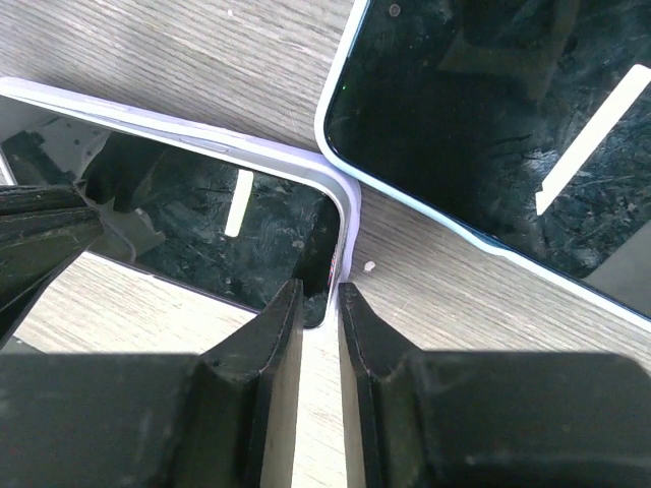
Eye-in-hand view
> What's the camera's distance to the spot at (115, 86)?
approx. 14.6 centimetres
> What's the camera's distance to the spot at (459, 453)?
approx. 3.0 centimetres
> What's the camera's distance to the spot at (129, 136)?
approx. 13.6 centimetres
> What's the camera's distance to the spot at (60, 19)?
approx. 14.0 centimetres
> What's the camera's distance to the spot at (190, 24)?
approx. 12.6 centimetres
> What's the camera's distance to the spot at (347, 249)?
approx. 13.7 centimetres
